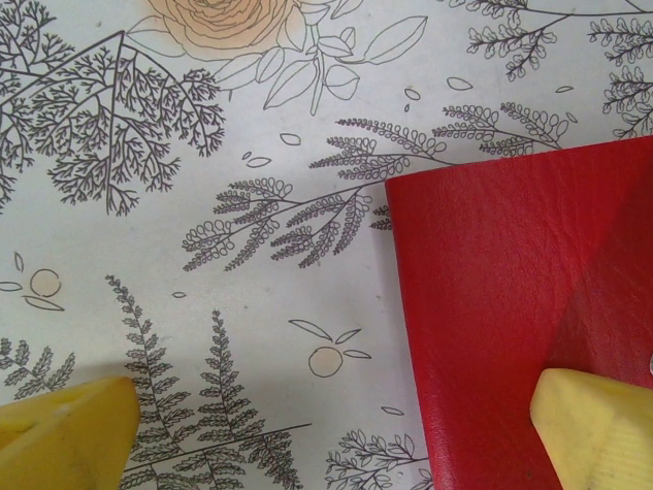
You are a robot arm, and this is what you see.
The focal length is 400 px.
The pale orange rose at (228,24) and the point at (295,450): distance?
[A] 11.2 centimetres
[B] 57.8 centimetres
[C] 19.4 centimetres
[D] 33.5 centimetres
[A]

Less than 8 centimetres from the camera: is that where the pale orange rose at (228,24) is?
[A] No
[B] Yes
[A]

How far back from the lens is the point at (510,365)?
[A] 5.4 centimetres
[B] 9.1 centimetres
[B]

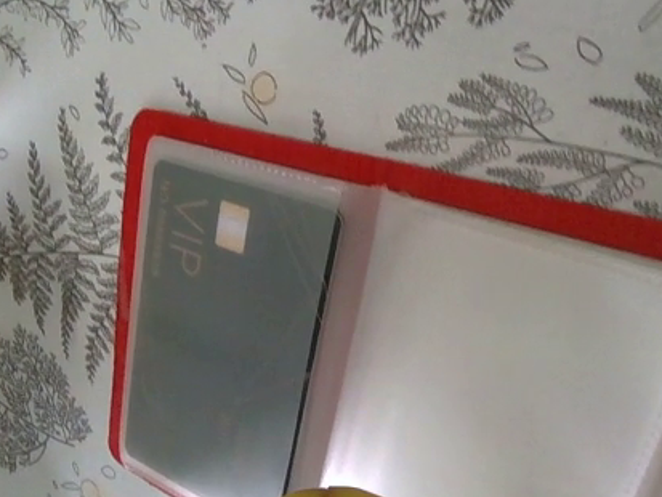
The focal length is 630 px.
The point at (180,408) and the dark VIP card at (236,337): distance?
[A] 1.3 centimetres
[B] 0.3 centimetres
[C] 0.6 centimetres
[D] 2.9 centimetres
[D]

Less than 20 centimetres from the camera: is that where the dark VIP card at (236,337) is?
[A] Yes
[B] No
[A]

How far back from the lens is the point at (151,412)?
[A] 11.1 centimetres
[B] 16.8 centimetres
[B]

